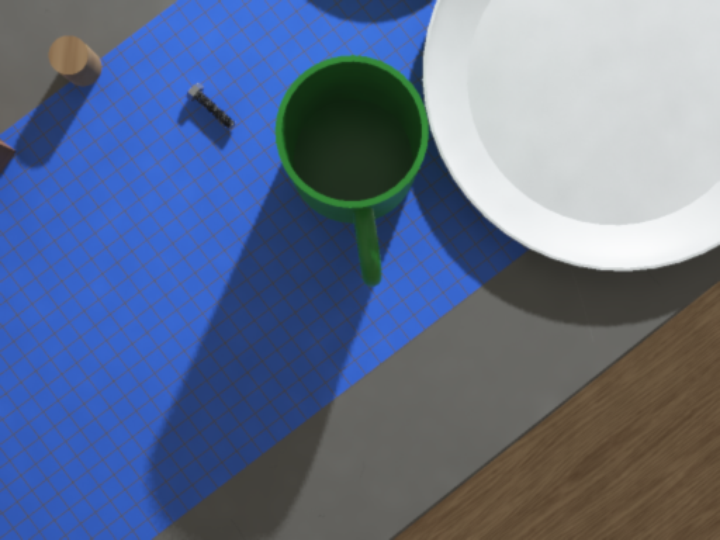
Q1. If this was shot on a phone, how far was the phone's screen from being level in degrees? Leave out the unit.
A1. 2

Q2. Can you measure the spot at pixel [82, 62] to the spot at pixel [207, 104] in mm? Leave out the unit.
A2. 69

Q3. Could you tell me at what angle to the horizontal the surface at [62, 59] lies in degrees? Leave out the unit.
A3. 0

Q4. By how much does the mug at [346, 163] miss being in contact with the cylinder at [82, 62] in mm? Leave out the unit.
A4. 113

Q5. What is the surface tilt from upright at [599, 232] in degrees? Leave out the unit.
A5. 67

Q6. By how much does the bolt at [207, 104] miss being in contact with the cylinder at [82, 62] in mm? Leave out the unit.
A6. 50

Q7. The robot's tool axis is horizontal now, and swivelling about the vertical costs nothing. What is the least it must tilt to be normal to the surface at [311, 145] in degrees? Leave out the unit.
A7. 90

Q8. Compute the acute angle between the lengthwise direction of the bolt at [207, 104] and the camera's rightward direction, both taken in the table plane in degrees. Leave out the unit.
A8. 43

